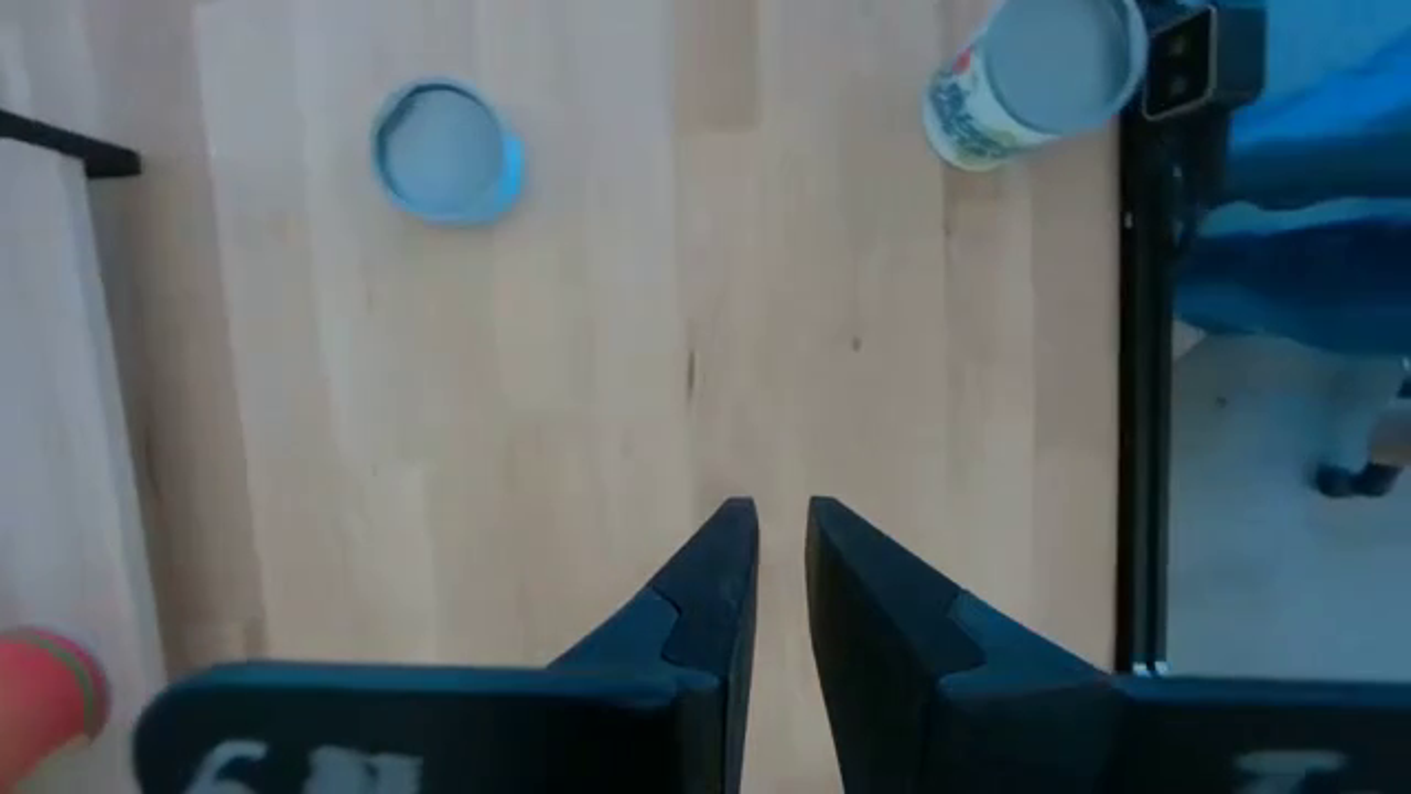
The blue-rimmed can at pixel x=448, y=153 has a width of 70 millimetres.
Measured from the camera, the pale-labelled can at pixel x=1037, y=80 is 298 millimetres away.
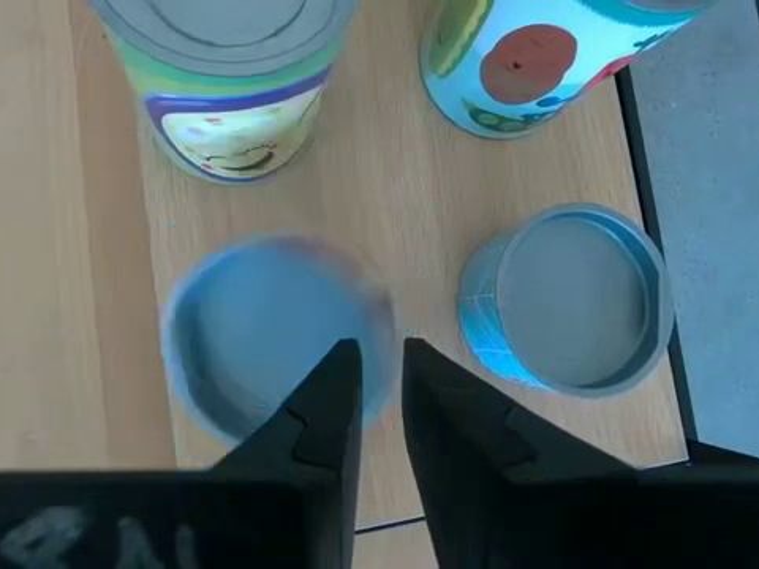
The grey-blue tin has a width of 69 millimetres.
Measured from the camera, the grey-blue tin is 169 millimetres away.
